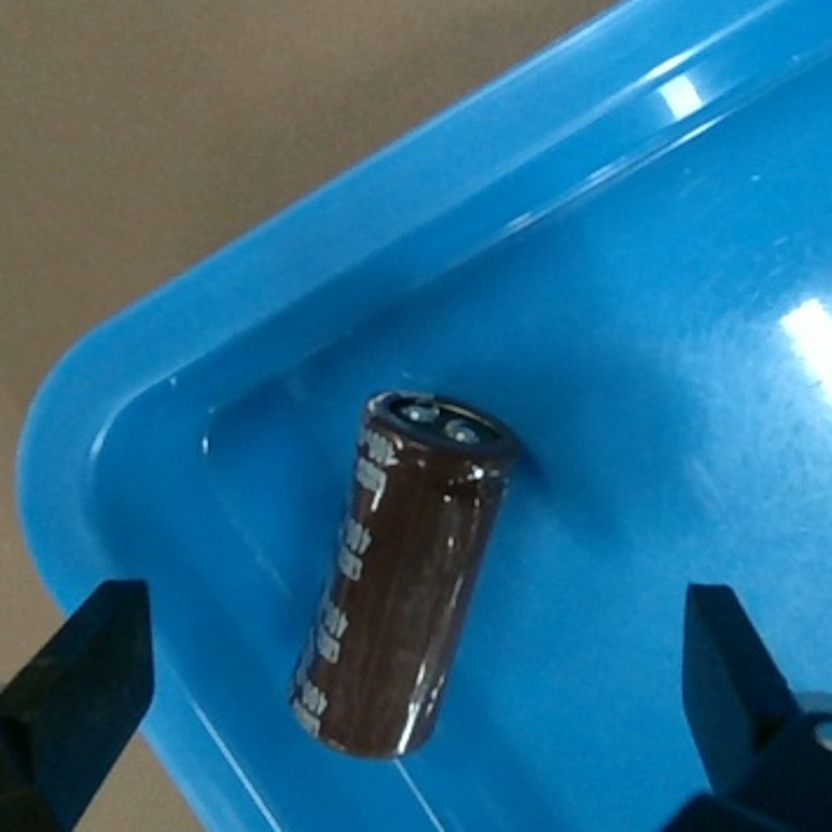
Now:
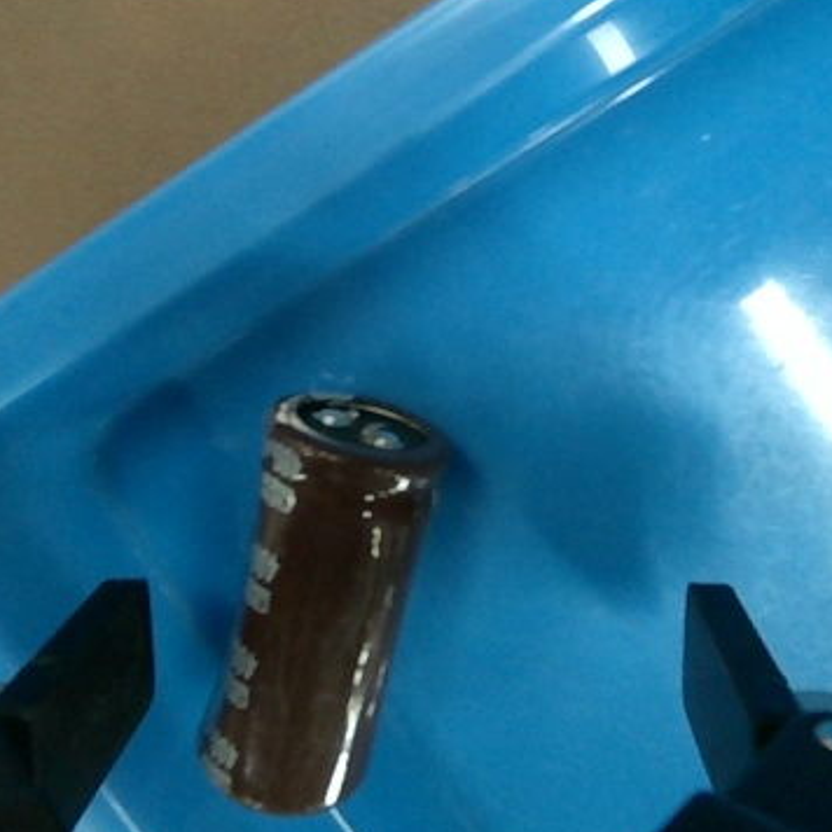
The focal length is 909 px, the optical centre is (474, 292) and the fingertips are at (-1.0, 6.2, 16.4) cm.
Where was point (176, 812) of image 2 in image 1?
[271, 749]
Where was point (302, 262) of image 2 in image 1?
[395, 278]
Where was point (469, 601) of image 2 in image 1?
[532, 578]
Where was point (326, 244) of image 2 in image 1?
[417, 263]
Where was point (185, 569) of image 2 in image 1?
[281, 539]
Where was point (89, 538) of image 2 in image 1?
[204, 509]
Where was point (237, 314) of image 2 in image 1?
[338, 321]
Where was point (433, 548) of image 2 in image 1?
[503, 529]
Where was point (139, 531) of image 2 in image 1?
[242, 505]
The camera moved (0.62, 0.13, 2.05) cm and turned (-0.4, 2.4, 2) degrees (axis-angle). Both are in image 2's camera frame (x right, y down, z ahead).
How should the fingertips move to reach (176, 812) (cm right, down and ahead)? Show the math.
In image 1: (271, 749)
Lens distortion: small
Without the rotation = (271, 749) rotated by (0.4, -2.4, -2) degrees = (248, 753)
Shift in x = 248 - 176 = 72 px
Pixels from centre = 248 - 474 = -226 px
Depth = (focal length * move right - pixels from centre * move ahead) / shift = (909 * 0.62 - (-226) * 2.05) / 72 = (563.58 - (-463.3)) / 72 = 1026.88 / 72 = 14.3 cm
Right of the camera: about -4.8 cm
Down from the camera: about 8.3 cm
Offset = (right, down, depth) - fingertips = (-4.8, 8.3, 14.3) - (-1.0, 6.2, 16.4) = (-3.8, 2.1, -2.1) cm
If I closed now, would that point be between the fingertips? maybe
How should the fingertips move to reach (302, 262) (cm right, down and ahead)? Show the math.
In image 1: (395, 278)
Lens distortion: small
Without the rotation = (395, 278) rotated by (0.4, -2.4, -2) degrees = (356, 275)
Shift in x = 356 - 302 = 54 px
Pixels from centre = 356 - 474 = -118 px
Depth = (focal length * move right - pixels from centre * move ahead) / shift = (909 * 0.62 - (-118) * 2.05) / 54 = (563.58 - (-241.9)) / 54 = 805.48 / 54 = 14.9 cm
Right of the camera = (x - centre x) * depth / focal length = (302 - 474) * 14.9 / 909 = -2.8 cm
Down from the camera = (y - centre y) * depth / focal length = (262 - 292) * 14.9 / 909 = -0.5 cm
Offset = (right, down, depth) - fingertips = (-2.8, -0.5, 14.9) - (-1.0, 6.2, 16.4) = (-1.8, -6.7, -1.5) cm
If I closed now, would that point be between the fingertips? no
